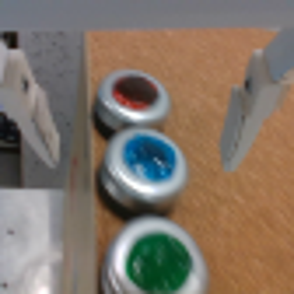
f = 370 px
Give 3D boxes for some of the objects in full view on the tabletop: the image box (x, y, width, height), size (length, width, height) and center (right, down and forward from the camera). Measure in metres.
1. blue and silver button: [102, 130, 87, 80]; [0.066, 0.060, 0.044]; [-0.005, 0.025, 0.293] m

